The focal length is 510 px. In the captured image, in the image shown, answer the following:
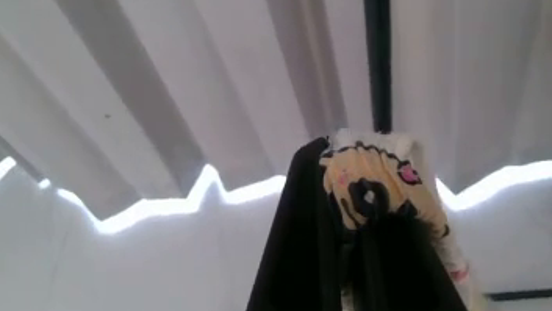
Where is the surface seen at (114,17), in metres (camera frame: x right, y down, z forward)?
(-0.303, -0.258, 0.969)

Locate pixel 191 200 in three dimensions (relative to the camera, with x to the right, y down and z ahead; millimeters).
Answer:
(-234, 128, 1420)

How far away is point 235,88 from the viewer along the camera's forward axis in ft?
3.537

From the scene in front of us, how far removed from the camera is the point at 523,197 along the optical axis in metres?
1.234

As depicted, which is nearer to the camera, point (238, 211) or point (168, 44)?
point (168, 44)

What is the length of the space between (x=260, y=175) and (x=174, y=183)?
0.234 meters

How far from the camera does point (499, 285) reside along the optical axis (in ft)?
3.758

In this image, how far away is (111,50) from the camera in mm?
1032

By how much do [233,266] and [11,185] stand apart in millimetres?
773

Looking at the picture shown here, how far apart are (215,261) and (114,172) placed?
34.7cm

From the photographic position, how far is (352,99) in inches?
43.32

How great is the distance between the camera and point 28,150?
123.9 cm

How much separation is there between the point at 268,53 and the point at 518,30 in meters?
0.464

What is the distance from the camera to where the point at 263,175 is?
1.390m

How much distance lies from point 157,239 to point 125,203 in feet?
0.494

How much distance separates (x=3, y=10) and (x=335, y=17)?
0.590 meters

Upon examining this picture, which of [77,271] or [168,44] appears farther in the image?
[77,271]

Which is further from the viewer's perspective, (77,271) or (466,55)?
(77,271)

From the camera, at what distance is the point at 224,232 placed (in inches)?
53.18

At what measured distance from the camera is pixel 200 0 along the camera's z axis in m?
0.880

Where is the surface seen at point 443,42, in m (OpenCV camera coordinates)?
(0.310, -0.207, 0.936)
